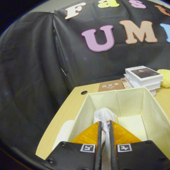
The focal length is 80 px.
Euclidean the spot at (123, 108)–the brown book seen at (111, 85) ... 304 millimeters
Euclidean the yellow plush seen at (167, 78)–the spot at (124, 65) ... 515 millimeters
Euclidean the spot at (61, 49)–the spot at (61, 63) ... 211 millimeters
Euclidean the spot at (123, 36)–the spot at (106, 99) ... 788 millimeters
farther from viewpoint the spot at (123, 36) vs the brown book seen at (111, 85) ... the spot at (123, 36)
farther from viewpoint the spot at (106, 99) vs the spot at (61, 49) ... the spot at (61, 49)
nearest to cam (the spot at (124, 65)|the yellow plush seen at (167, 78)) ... the yellow plush seen at (167, 78)
